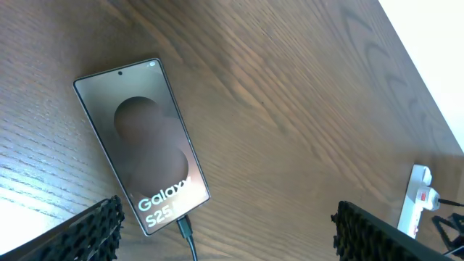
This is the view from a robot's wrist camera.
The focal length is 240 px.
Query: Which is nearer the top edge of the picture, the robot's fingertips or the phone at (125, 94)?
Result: the phone at (125, 94)
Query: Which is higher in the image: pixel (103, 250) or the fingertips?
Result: the fingertips
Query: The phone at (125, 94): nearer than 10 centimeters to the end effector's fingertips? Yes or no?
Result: no
